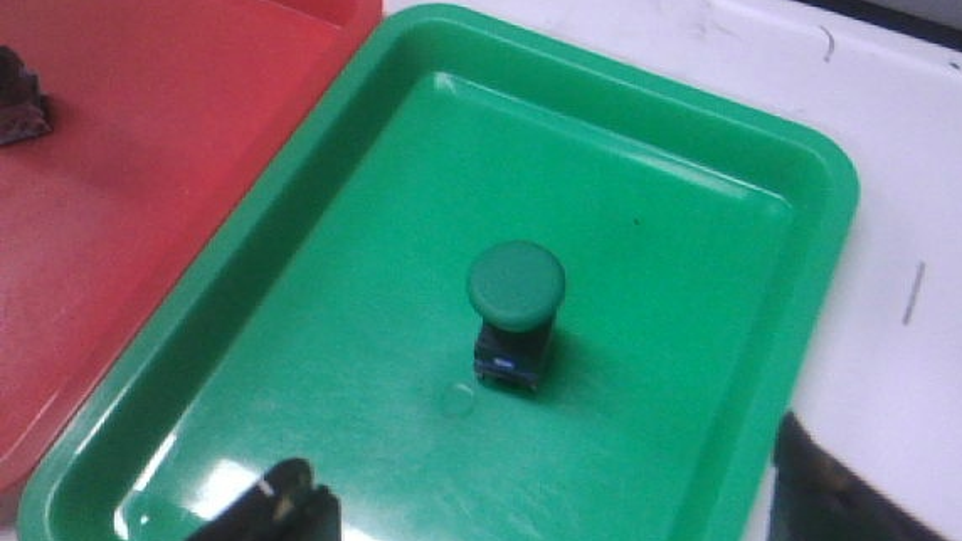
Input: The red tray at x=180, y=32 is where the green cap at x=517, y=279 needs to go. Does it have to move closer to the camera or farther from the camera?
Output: farther
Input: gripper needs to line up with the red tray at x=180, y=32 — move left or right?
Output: left
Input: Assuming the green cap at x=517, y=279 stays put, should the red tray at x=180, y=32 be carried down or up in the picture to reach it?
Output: down
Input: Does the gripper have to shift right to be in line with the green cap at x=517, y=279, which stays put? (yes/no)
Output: no
